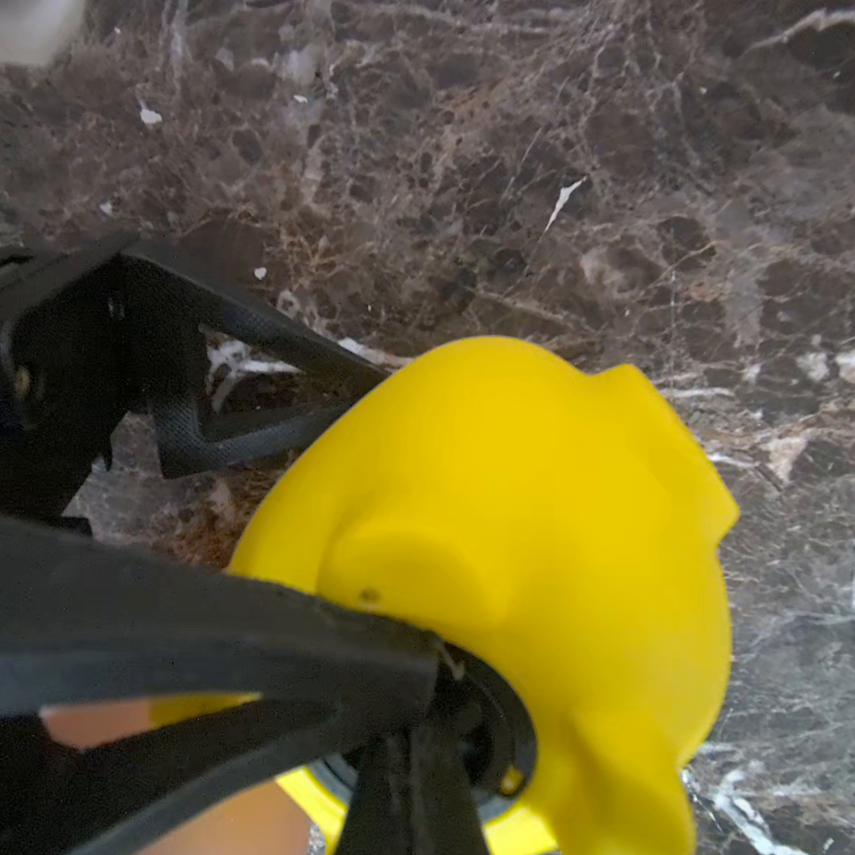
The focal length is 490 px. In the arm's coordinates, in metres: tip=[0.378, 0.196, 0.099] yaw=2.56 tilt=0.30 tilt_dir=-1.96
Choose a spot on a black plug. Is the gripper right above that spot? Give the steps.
Black plug: at (501, 734)
Going straight down, the gripper lands at: (428, 545)
Error right in the picture ≈ 0.016 m
Error up in the picture ≈ 0.005 m, ignoring height (the point only appears below the landing spot because of the viewpoint)
Picture right, in the arm's axes = (cos(yaw), sin(yaw)) = (cos(2.56), sin(2.56)) = (-0.836, 0.549)
Picture up, in the arm's axes = (-sin(yaw), cos(yaw)) = (-0.549, -0.836)
Move = error right * picture right + error up * picture up = 0.016 * (-0.836, 0.549) + 0.005 * (-0.549, -0.836) = (-0.016, 0.005) m
New position = tip + move = (0.378, 0.196) + (-0.016, 0.005) = (0.362, 0.201) m
Length of the move = sqrt((-0.016)^2 + 0.005^2) = 0.017 m
Lined up (within 0.02 m)? 0.017 < 0.02, so yes
